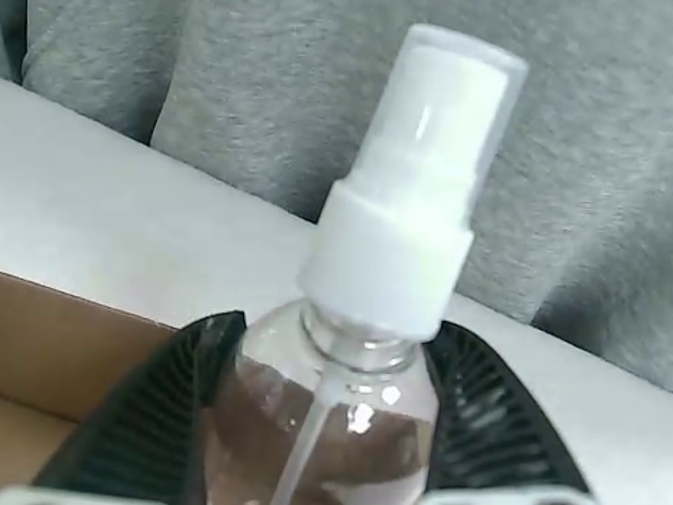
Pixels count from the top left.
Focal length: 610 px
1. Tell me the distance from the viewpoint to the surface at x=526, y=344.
The z-distance from the camera to the surface at x=526, y=344 is 31.8 cm.
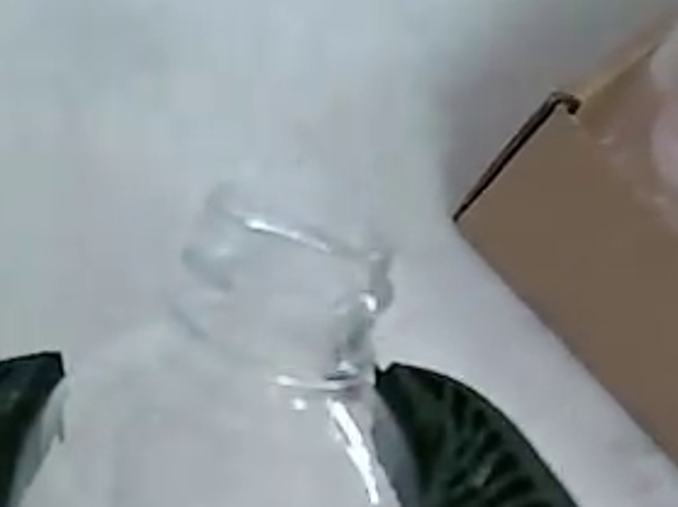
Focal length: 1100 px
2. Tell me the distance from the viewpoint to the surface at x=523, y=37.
The z-distance from the camera to the surface at x=523, y=37 is 34.8 cm.
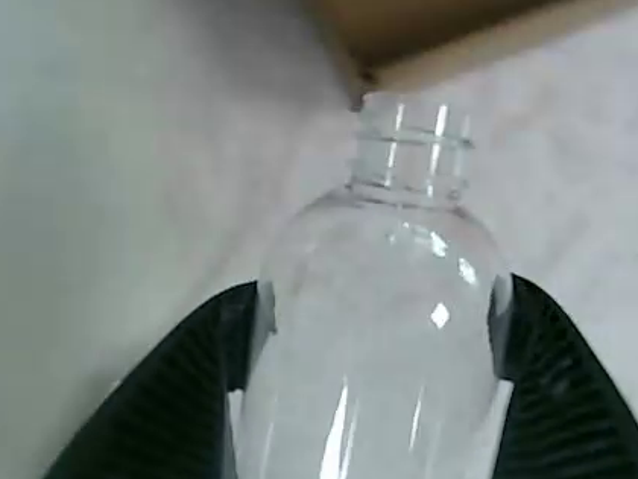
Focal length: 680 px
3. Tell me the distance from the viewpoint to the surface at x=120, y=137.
The z-distance from the camera to the surface at x=120, y=137 is 24.9 cm.
